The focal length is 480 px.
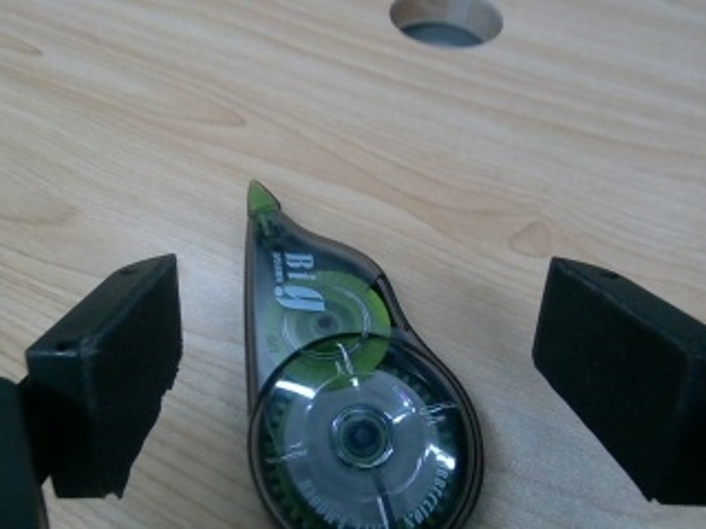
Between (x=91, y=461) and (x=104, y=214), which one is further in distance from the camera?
(x=104, y=214)

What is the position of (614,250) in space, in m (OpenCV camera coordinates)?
(0.078, -0.004, 0.151)

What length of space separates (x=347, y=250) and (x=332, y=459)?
0.177ft

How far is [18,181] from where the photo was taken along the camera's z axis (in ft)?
0.488

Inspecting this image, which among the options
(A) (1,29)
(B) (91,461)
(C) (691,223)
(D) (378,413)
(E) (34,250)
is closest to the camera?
(B) (91,461)

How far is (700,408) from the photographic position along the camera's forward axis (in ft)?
0.222

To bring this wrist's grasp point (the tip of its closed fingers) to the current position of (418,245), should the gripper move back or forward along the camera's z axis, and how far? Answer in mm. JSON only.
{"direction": "forward", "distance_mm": 33}

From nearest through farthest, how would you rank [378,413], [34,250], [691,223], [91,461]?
[91,461]
[378,413]
[34,250]
[691,223]

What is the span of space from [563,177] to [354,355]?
10.3 cm

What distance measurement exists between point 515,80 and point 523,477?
0.148 meters

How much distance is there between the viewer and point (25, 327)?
12.1 centimetres

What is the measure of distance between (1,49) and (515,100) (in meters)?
0.210

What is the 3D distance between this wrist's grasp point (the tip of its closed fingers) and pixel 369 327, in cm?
1.0

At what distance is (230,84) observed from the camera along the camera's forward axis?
0.182 m

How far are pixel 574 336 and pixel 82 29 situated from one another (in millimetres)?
222

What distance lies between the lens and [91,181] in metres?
0.151

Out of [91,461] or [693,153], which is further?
[693,153]

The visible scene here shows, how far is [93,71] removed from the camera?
0.182 m

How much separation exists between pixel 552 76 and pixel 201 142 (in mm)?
139

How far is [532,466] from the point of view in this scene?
11.4 cm

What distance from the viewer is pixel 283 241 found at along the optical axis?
0.127 meters

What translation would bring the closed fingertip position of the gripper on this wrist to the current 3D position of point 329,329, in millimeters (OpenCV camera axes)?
(-4, 9, -1)

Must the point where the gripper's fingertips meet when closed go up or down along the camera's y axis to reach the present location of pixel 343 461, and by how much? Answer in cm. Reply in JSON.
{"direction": "down", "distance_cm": 3.4}

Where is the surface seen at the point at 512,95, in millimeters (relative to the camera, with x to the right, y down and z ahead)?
(60, -64, 188)

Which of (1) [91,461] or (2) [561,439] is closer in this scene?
(1) [91,461]

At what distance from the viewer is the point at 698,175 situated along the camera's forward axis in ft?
0.561

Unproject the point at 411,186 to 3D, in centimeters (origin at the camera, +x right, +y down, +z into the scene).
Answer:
(1.9, -2.6, 15.9)
